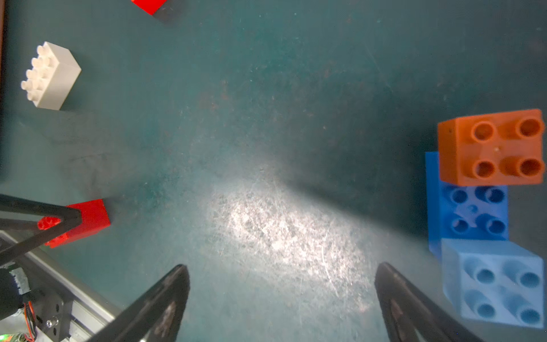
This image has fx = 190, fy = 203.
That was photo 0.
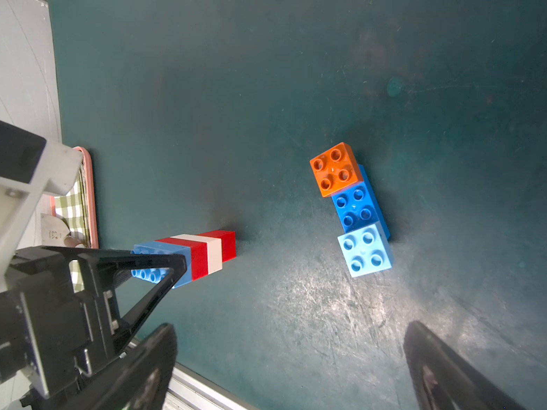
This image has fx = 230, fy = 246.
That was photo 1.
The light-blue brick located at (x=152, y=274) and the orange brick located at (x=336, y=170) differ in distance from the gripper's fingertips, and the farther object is the light-blue brick.
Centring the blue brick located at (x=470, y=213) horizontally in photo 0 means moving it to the left.
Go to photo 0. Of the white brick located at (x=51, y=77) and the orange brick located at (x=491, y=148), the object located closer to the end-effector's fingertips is the orange brick.
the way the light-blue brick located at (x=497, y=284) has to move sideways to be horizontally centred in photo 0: left.
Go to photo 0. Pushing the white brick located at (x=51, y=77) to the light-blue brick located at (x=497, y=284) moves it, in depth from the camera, closer
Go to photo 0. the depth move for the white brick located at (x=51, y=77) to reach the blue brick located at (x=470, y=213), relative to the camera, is closer
